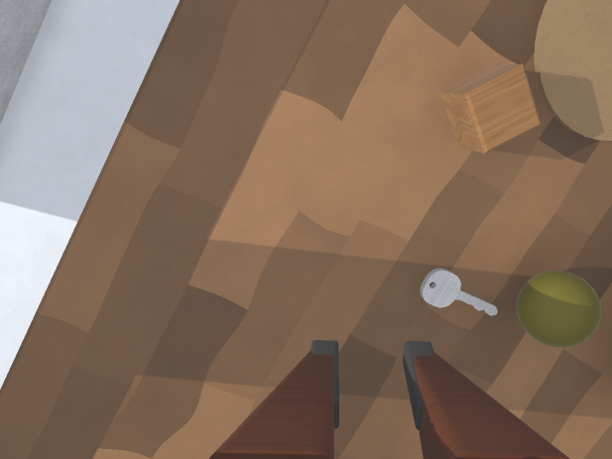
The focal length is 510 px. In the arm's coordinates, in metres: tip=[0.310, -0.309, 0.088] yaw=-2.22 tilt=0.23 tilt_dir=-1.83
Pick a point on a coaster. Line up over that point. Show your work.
Coaster: at (606, 51)
Where the gripper would land: (298, 221)
Gap right in the image ≈ 0.164 m
Gap up in the image ≈ 0.084 m
Image right, in the arm's axes = (cos(yaw), sin(yaw)) = (cos(-2.22), sin(-2.22)) = (-0.605, -0.797)
Image up, in the arm's axes = (-sin(yaw), cos(yaw)) = (0.797, -0.605)
Move = gap right · image right + gap up · image up = 0.164 · (-0.605, -0.797) + 0.084 · (0.797, -0.605) = (-0.032, -0.182) m
Goal = tip + move = (0.310, -0.309) + (-0.032, -0.182) = (0.278, -0.491) m
Distance to move = √((-0.032)² + (-0.182)²) = 0.185 m
Lined up before moving (within 0.02 m)? 0.185 ≥ 0.02, so no
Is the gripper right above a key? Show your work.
Key: at (450, 291)
Where the gripper would land: (298, 221)
Gap right in the image ≈ 0.087 m
Gap up in the image ≈ -0.046 m
Image right, in the arm's axes = (cos(yaw), sin(yaw)) = (cos(-2.22), sin(-2.22)) = (-0.605, -0.797)
Image up, in the arm's axes = (-sin(yaw), cos(yaw)) = (0.797, -0.605)
Move = gap right · image right + gap up · image up = 0.087 · (-0.605, -0.797) + (-0.046) · (0.797, -0.605) = (-0.089, -0.042) m
Goal = tip + move = (0.310, -0.309) + (-0.089, -0.042) = (0.221, -0.351) m
Distance to move = √((-0.089)² + (-0.042)²) = 0.098 m
Lined up (within 0.02 m)? 0.098 ≥ 0.02, so no
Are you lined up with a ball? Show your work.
Ball: at (558, 308)
Where the gripper would land: (298, 221)
Gap right in the image ≈ 0.132 m
Gap up in the image ≈ -0.044 m
Image right, in the arm's axes = (cos(yaw), sin(yaw)) = (cos(-2.22), sin(-2.22)) = (-0.605, -0.797)
Image up, in the arm's axes = (-sin(yaw), cos(yaw)) = (0.797, -0.605)
Move = gap right · image right + gap up · image up = 0.132 · (-0.605, -0.797) + (-0.044) · (0.797, -0.605) = (-0.115, -0.079) m
Goal = tip + move = (0.310, -0.309) + (-0.115, -0.079) = (0.195, -0.388) m
Distance to move = √((-0.115)² + (-0.079)²) = 0.140 m
Lined up (within 0.02 m)? 0.140 ≥ 0.02, so no
